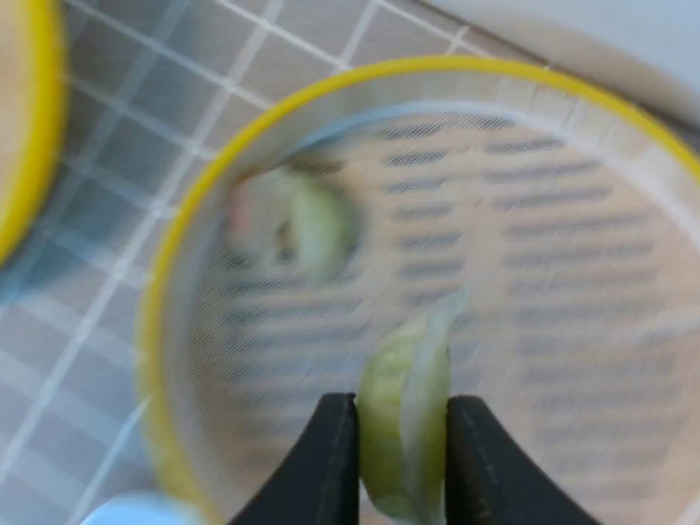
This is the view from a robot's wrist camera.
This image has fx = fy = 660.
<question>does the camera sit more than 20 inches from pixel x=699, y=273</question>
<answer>Nope</answer>
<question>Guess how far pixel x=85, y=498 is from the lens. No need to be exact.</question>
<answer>14 inches</answer>
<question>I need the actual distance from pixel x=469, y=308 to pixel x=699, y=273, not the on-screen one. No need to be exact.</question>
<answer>4 inches</answer>
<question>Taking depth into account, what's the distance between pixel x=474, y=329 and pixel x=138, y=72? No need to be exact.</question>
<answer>9 inches</answer>
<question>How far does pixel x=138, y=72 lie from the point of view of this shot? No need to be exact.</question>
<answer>15 inches</answer>
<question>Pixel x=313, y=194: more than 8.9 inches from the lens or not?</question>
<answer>Yep</answer>
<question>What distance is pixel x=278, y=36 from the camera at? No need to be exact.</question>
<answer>14 inches</answer>
